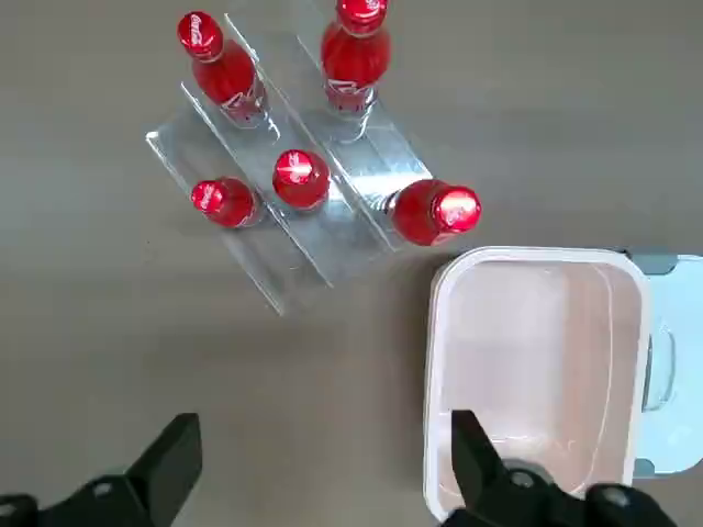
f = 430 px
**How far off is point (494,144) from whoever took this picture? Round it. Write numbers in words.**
fifty-seven centimetres

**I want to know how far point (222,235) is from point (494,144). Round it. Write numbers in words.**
thirty-nine centimetres

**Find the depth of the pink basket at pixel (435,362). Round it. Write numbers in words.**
forty-five centimetres

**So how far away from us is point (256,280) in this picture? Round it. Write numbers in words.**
fifty-eight centimetres

